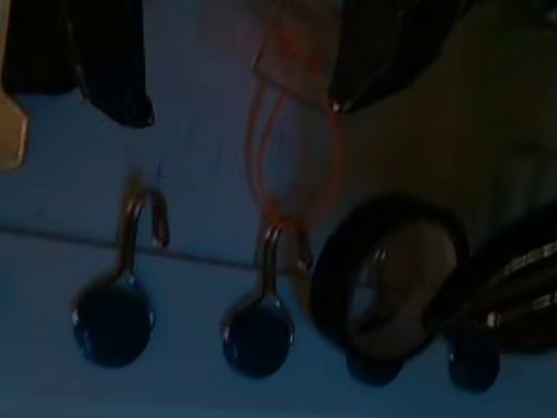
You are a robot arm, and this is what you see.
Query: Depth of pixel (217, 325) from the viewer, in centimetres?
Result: 19.8
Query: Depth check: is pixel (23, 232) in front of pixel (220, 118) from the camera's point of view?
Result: yes
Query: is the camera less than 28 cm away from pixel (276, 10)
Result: yes
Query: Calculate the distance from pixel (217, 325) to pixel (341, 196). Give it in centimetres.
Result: 5.0
